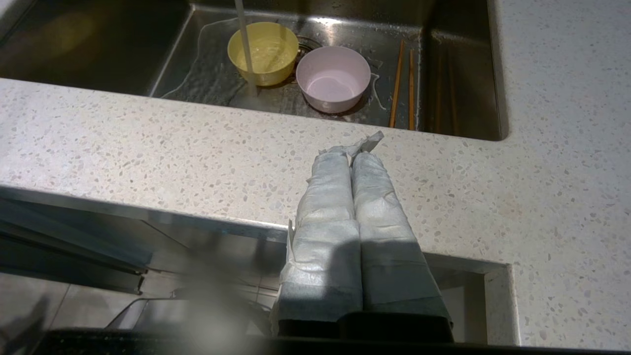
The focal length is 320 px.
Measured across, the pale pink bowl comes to 12.1 centimeters.
